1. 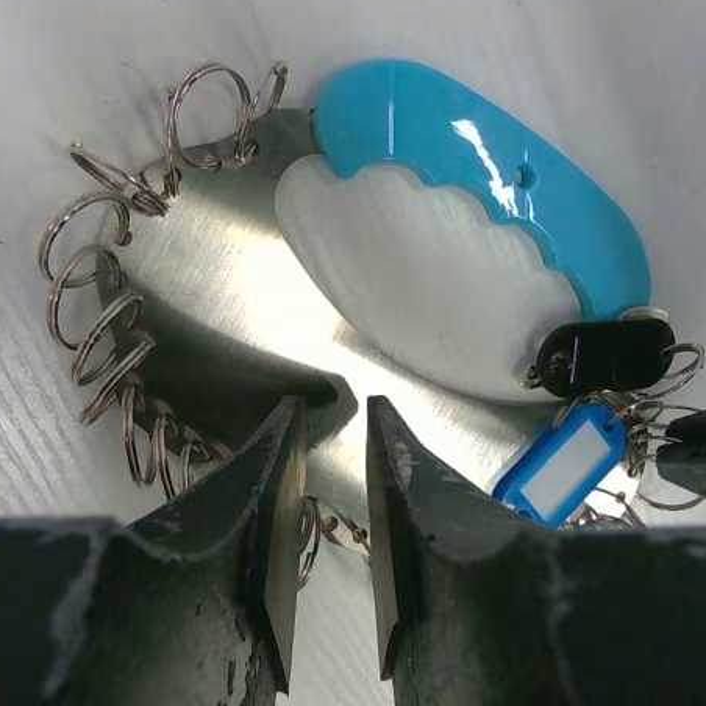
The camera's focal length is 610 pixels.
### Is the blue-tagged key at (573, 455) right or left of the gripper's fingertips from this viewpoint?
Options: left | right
right

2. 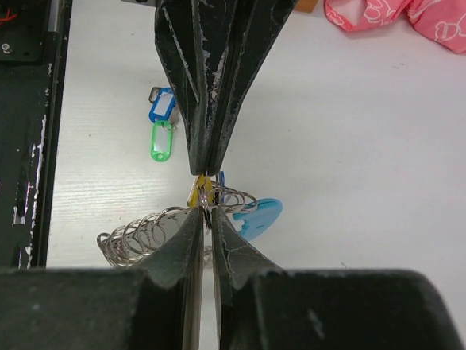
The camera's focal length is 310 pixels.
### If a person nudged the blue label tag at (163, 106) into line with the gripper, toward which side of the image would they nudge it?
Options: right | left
right

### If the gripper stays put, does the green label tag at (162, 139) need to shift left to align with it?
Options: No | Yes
No

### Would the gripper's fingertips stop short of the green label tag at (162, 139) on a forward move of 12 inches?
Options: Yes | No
No

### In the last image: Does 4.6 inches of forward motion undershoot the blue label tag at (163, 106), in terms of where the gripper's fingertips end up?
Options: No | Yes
Yes

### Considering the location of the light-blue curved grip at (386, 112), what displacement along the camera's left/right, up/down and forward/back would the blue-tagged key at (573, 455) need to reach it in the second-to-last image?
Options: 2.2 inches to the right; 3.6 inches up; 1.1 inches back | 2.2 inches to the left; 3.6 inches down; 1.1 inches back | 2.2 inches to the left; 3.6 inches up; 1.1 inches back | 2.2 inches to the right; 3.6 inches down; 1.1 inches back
2.2 inches to the left; 3.6 inches up; 1.1 inches back

